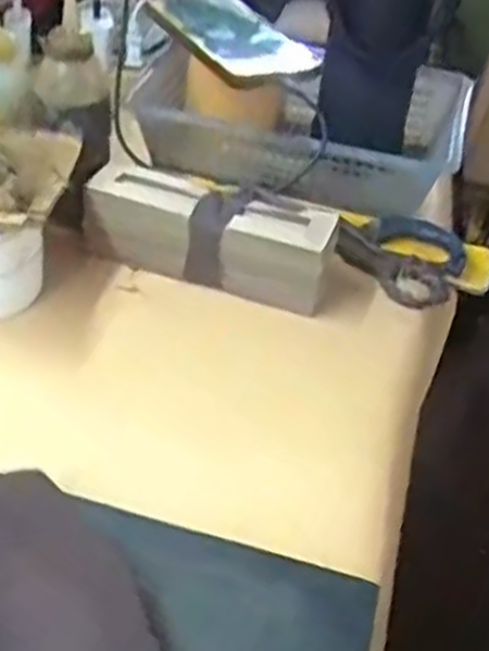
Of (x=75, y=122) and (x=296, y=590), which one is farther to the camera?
(x=75, y=122)

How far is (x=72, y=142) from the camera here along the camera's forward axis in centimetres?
52.9

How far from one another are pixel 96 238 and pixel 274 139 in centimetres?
15.1

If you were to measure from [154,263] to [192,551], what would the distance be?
0.234m

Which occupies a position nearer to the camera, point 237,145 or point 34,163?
point 34,163

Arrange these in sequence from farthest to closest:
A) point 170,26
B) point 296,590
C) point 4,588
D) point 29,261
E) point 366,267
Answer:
point 170,26 → point 366,267 → point 29,261 → point 296,590 → point 4,588

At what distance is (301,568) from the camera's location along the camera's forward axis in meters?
0.368

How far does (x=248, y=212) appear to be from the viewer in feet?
1.755

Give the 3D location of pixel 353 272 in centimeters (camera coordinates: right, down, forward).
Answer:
(7.3, -3.6, 57.3)

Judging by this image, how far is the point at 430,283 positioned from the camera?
1.869 feet

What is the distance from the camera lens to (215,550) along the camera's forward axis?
0.367 metres

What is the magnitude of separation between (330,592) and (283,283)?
0.221 metres

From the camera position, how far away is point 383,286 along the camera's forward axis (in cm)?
56.9

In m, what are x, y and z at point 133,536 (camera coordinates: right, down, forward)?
(-0.048, 0.092, 0.365)

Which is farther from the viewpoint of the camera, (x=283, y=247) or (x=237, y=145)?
(x=237, y=145)

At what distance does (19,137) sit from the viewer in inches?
20.88

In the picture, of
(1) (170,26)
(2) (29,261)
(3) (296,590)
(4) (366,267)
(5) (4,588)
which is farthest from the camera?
(1) (170,26)

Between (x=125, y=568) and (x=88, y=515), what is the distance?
0.040 meters

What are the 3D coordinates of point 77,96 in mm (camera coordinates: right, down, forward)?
(-107, -147, 542)

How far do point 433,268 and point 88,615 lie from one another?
35.1 cm

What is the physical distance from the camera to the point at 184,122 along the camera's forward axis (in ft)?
1.997

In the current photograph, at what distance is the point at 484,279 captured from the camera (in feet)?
1.910

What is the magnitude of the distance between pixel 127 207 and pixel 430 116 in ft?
1.061
